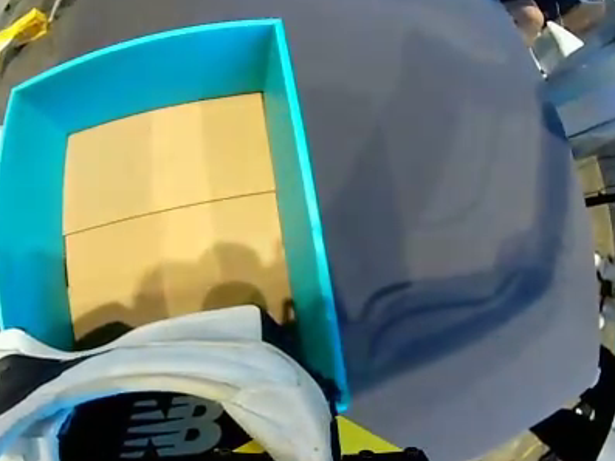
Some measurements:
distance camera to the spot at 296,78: 43.4 cm.
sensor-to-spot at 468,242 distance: 44.1 cm.
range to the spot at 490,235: 45.1 cm.
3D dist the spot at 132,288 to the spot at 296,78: 35.0 cm.
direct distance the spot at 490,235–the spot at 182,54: 48.1 cm.
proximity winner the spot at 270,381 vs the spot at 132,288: The spot at 270,381.
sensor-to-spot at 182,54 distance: 29.9 cm.
